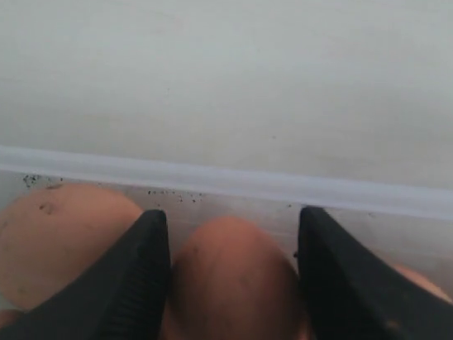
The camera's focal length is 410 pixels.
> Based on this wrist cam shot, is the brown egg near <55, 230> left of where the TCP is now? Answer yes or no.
Yes.
